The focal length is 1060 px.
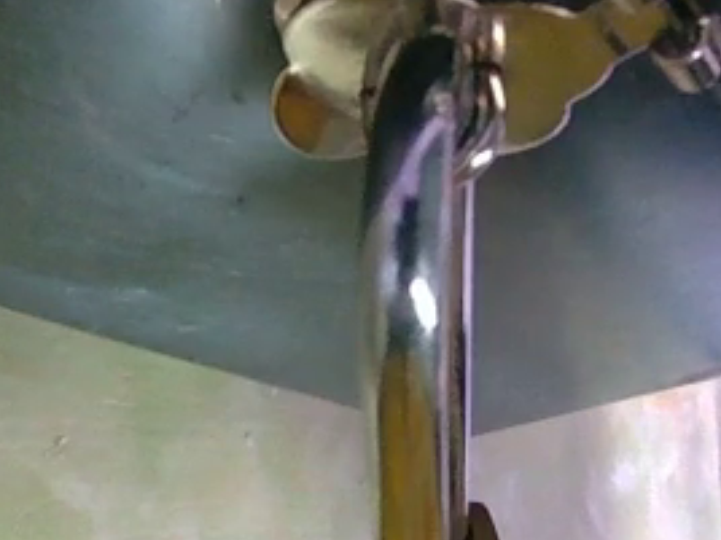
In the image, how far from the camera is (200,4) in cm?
7.6

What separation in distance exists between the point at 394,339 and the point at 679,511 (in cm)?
35.7

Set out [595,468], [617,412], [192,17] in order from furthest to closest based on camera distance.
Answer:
[617,412], [595,468], [192,17]

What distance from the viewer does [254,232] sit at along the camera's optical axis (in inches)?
4.59

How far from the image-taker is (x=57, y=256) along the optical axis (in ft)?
0.404

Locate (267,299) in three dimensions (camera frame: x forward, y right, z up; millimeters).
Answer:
(140, -12, -4)

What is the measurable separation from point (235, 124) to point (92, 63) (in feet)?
0.046

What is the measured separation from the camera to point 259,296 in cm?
13.9

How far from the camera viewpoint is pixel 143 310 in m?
0.144

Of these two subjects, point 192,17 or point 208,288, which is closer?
point 192,17

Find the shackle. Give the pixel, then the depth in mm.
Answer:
(415, 302), 63 mm

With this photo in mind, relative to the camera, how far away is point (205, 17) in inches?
3.05

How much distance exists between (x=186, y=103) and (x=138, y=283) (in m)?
0.048

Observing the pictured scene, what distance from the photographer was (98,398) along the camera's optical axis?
0.159 metres

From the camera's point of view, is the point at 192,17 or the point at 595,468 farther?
the point at 595,468

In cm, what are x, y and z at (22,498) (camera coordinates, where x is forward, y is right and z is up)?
(14.5, -4.6, -3.1)

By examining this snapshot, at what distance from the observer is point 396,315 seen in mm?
63

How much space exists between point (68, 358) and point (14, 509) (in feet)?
0.073
